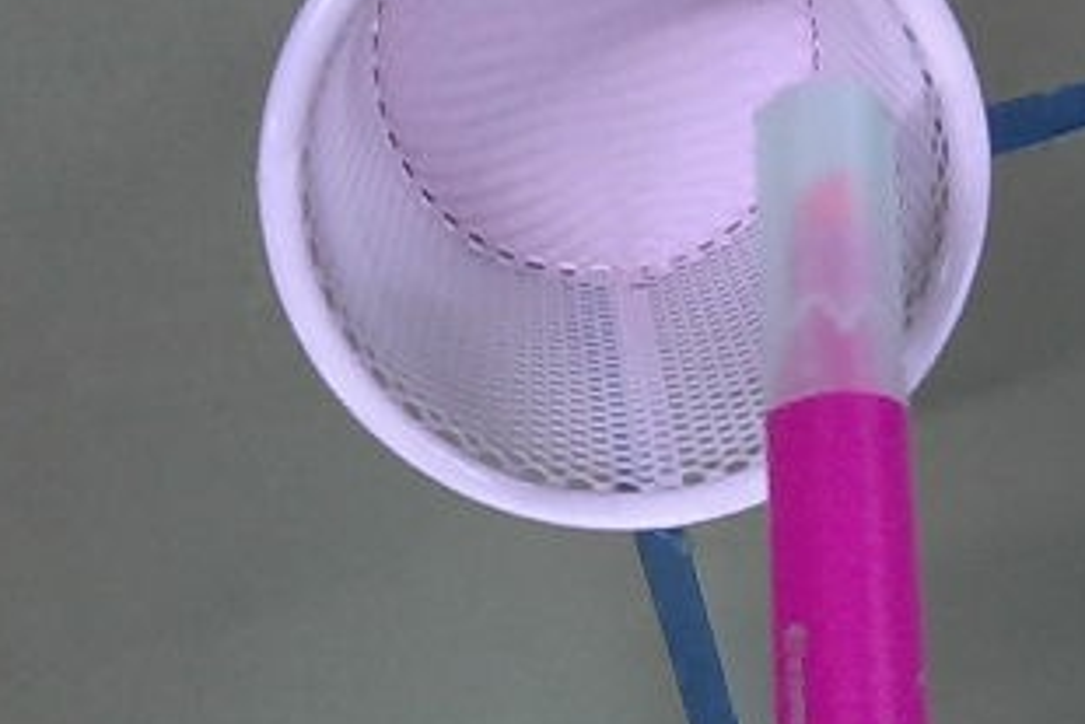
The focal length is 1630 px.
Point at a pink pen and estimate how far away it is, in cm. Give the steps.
Location: (845, 515)
Opposite edges: (774, 656), (920, 646)
Size in the image = √((920 − 774)² + (656 − 646)²) = 146 px
True size ≈ 1.5 cm
Distance from the camera = focal length × true size / size in the image = 1630 × 1.5 / 146 = 16.7 cm
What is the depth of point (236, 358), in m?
0.30
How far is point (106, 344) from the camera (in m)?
0.30
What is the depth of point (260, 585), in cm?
32.2
